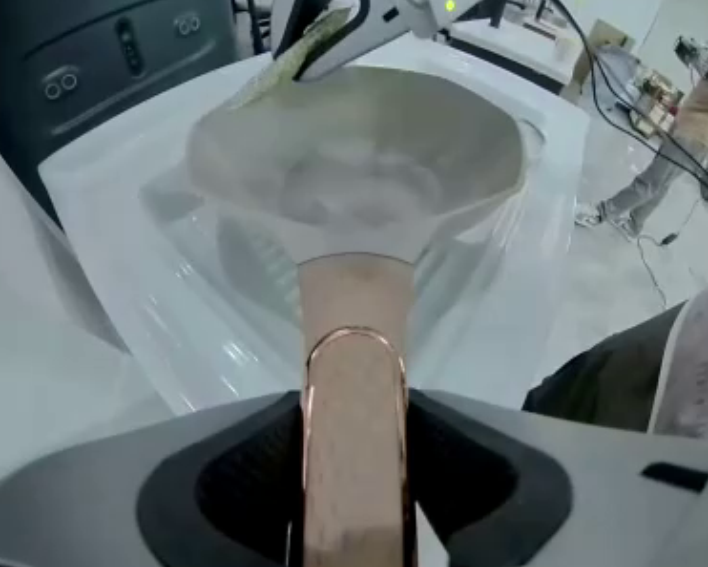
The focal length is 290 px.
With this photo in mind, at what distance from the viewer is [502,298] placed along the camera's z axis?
212 millimetres

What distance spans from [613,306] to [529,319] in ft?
4.340

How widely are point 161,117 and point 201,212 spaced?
164 millimetres

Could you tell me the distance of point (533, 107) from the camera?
0.372 meters

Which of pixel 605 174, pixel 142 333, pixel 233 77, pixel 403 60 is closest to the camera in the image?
pixel 142 333

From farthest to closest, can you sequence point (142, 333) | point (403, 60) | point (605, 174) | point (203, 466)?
point (605, 174), point (403, 60), point (142, 333), point (203, 466)

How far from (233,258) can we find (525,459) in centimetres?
20.4

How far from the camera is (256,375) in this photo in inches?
6.57

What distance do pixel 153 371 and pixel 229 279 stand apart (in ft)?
0.259

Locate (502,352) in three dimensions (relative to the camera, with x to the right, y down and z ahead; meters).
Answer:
(0.106, 0.051, 0.193)

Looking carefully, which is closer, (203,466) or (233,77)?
(203,466)

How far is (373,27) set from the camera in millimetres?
161

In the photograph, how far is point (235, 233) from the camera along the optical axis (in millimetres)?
213

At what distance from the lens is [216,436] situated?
0.239 ft

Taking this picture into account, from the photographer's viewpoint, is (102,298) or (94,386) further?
(94,386)

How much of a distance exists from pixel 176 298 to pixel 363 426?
0.520ft

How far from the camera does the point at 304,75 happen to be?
19.7 cm

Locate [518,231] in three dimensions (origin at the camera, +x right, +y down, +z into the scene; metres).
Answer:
(0.153, -0.046, 0.243)

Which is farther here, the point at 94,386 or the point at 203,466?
the point at 94,386

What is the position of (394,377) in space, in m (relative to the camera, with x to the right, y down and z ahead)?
(0.014, 0.033, 0.099)

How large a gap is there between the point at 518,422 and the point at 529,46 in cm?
113.7

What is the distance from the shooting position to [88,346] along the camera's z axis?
20.8 cm

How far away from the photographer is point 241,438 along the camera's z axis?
7.3 cm
